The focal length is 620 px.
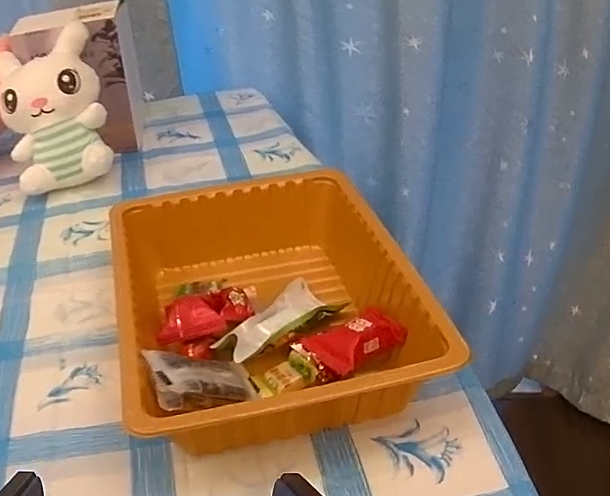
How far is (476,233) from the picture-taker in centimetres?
112.8

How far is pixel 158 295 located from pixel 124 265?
2.87 inches

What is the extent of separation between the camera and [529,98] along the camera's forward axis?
0.98 metres

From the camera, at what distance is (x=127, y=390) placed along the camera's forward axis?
1.159 feet

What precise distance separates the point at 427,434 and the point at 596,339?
103.9 cm

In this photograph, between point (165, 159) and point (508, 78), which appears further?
point (508, 78)

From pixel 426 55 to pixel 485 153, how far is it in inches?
8.91

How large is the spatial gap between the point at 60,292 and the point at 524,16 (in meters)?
0.80

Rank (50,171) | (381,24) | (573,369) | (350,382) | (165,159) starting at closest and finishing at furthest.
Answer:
(350,382)
(50,171)
(165,159)
(381,24)
(573,369)

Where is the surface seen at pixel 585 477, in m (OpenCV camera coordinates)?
(0.646, 0.469, 1.243)

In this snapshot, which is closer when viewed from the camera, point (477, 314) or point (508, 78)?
point (508, 78)

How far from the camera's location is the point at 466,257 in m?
1.15

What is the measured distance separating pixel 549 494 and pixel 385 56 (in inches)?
36.66

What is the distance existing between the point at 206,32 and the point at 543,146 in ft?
1.92

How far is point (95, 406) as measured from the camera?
1.393 ft

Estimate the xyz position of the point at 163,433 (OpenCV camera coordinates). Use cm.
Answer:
(-7.6, 10.1, 32.8)

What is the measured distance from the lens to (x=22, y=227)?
0.63 meters

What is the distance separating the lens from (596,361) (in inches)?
50.93

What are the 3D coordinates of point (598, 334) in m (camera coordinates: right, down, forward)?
(0.648, 0.161, 1.264)

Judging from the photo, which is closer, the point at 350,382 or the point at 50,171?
the point at 350,382

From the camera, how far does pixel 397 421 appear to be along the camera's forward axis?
1.360 feet

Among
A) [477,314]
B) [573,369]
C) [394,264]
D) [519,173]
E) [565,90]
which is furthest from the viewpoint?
[573,369]

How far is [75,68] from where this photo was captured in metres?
0.65
